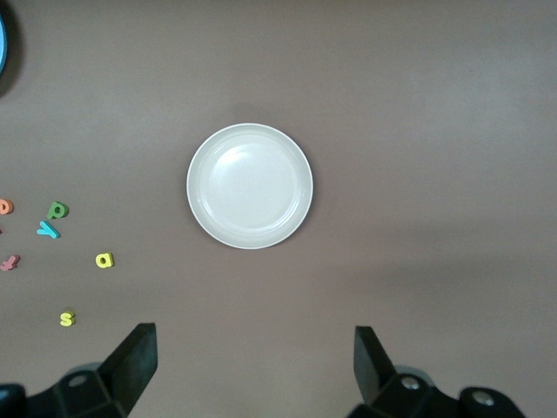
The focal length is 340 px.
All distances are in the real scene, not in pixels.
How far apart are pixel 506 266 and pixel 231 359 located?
0.504m

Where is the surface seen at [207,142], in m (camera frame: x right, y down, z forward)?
(-0.114, -0.106, 0.524)

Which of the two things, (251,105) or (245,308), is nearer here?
(251,105)

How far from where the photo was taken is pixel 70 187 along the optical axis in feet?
1.836

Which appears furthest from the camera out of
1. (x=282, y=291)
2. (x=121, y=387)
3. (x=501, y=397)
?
(x=282, y=291)

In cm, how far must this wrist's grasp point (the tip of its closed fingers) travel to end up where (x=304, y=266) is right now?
41.4

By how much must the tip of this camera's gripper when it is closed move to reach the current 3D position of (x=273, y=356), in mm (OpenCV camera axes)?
(-2, 201, 434)

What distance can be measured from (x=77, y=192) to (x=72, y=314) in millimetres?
218

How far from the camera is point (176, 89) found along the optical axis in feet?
1.756

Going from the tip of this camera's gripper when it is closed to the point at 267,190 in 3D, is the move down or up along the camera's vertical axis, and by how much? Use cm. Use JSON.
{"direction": "up", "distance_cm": 9.3}

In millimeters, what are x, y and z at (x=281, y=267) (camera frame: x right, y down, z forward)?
(1, 98, 574)

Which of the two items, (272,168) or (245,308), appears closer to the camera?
(272,168)

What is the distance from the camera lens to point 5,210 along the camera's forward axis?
555 millimetres

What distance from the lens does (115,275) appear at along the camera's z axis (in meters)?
0.581

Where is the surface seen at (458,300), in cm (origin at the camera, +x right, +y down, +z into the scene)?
(30.7, 15.6, 57.8)

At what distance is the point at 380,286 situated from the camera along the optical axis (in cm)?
57.6

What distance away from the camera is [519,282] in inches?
22.53

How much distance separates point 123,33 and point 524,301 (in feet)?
2.626

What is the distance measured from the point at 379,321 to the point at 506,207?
0.287 m

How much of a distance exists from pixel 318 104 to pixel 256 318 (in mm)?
375

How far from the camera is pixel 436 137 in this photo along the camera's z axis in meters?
0.541

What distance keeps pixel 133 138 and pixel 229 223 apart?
0.683ft

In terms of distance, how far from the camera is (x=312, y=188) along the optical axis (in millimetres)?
528

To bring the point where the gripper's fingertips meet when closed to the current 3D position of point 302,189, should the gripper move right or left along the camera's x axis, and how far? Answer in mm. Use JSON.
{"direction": "right", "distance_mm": 46}

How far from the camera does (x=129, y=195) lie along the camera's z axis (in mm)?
561

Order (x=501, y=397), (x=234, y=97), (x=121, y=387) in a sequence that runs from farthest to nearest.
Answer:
(x=234, y=97), (x=121, y=387), (x=501, y=397)

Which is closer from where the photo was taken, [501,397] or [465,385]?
[501,397]
